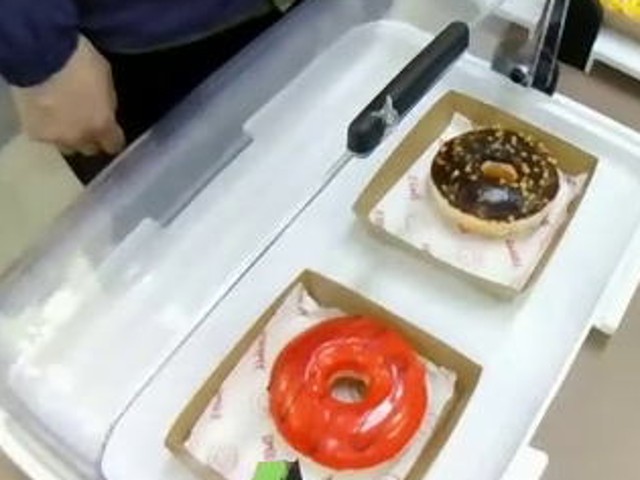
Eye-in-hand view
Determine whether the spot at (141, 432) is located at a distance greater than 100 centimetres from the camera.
no
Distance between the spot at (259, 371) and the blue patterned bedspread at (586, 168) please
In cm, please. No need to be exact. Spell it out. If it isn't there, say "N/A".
N/A
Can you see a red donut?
yes
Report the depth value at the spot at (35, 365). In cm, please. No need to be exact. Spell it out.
forty-five centimetres
